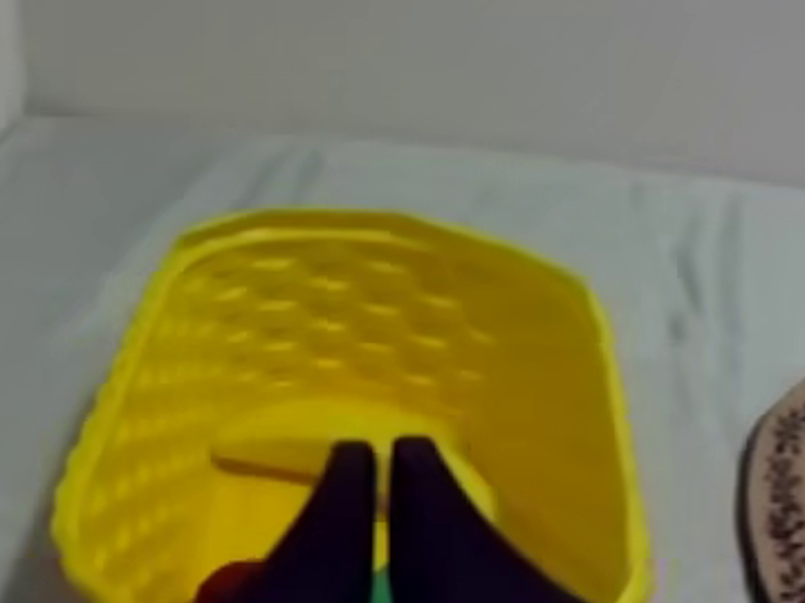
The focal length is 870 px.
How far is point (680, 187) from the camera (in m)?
0.702
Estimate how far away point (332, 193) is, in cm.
65.8
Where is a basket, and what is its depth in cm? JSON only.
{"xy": [350, 402], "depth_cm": 44.2}
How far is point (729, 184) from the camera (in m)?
0.713
